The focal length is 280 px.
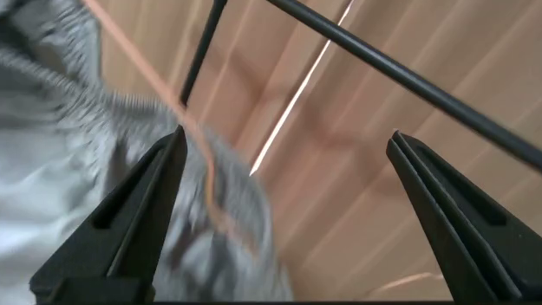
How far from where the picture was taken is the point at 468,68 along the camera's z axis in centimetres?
48.6

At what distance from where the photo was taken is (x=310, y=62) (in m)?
0.603

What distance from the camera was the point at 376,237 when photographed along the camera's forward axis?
0.674m

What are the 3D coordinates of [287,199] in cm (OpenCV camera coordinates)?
(4.4, 12.8, 76.4)

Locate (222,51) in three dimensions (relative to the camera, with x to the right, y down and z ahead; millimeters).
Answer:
(-119, -247, 691)

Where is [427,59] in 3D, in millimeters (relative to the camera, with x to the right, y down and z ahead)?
(284, -169, 511)

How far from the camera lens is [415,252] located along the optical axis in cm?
63.9

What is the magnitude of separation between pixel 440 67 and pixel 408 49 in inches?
2.51

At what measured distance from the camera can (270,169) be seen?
29.74 inches

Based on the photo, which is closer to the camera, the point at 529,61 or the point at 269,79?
the point at 529,61

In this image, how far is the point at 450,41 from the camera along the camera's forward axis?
485mm

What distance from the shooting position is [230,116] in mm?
750

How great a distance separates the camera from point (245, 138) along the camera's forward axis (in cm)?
75.6

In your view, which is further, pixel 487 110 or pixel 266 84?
pixel 266 84

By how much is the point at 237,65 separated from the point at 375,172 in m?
0.408

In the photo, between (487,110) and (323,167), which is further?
(323,167)

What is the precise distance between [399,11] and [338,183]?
37.3 centimetres

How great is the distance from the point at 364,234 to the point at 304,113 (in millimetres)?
328

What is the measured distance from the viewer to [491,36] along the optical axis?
0.457 m

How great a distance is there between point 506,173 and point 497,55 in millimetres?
215

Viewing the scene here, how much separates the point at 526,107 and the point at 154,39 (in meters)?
0.825
